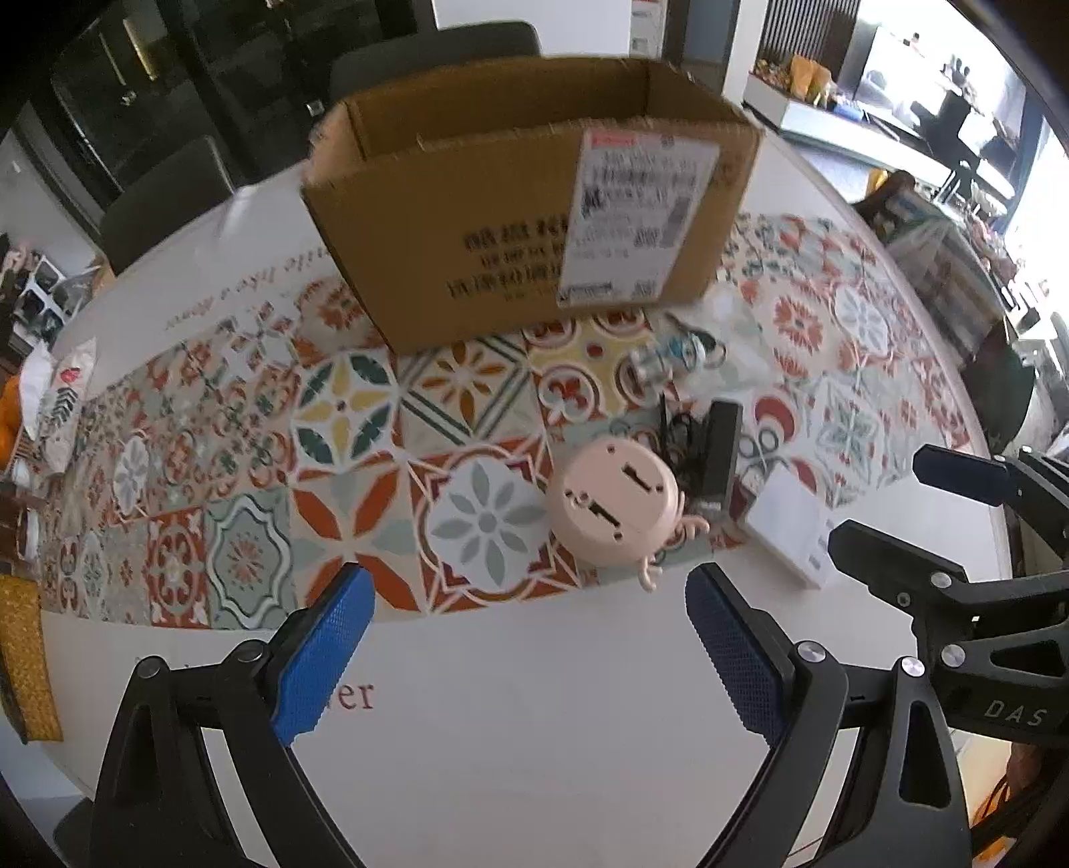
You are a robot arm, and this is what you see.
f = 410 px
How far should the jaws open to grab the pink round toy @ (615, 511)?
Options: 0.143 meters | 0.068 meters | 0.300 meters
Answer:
0.068 meters
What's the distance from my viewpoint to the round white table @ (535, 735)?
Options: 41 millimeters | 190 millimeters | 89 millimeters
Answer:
190 millimeters
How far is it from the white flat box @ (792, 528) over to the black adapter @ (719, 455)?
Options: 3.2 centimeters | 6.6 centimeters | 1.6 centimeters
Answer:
6.6 centimeters
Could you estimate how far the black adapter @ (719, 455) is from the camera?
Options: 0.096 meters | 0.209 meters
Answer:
0.209 meters
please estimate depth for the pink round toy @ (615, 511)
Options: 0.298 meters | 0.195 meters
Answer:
0.195 meters
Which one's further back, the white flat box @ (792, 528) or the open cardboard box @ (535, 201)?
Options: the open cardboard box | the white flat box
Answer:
the white flat box
